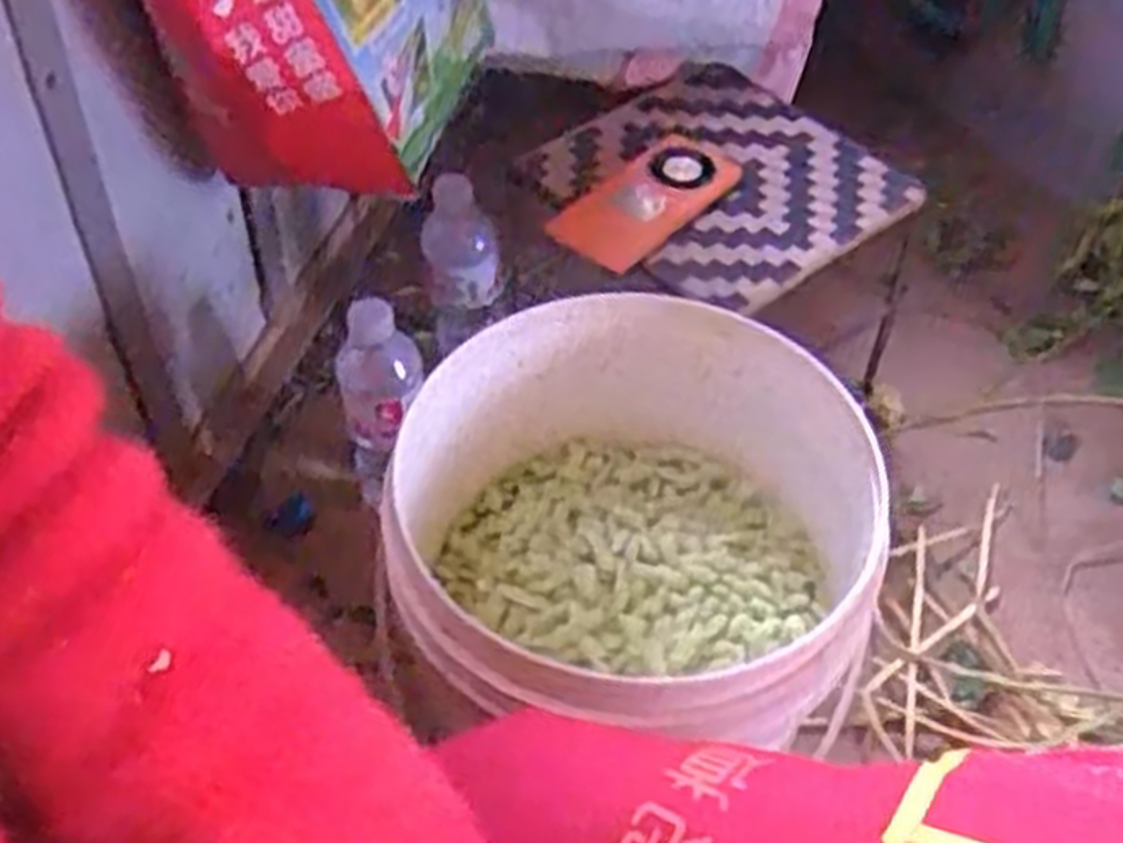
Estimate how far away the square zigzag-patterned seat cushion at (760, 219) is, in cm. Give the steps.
Endpoints: (514, 162), (926, 195)
Physical size ~ 32.6 cm
Size in the image = sqrt((926 - 514)**2 + (195 - 162)**2) = 413 px
Focal length ~ 1250 px
Depth = focal length * physical size / size in the image = 1250 * 32.6 / 413 = 98.7 cm
